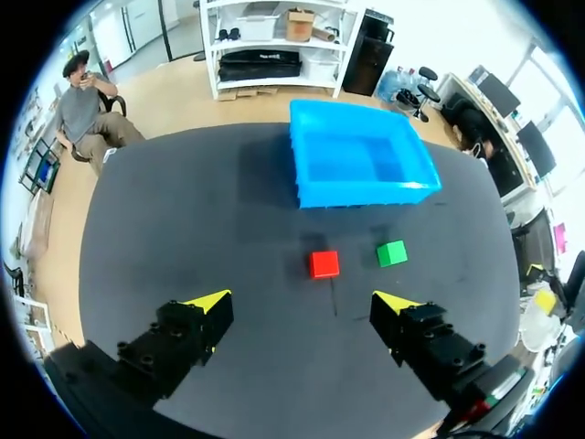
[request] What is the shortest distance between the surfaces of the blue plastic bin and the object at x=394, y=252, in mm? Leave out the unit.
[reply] 60
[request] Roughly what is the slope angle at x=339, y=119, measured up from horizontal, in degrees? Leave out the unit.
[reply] 85
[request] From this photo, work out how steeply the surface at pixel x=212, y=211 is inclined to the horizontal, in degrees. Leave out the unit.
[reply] 0
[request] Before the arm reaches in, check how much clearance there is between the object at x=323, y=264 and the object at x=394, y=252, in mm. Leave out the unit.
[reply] 70
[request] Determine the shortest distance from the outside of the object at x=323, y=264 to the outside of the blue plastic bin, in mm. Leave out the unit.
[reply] 63
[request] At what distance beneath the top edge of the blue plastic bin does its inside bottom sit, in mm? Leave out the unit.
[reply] 67
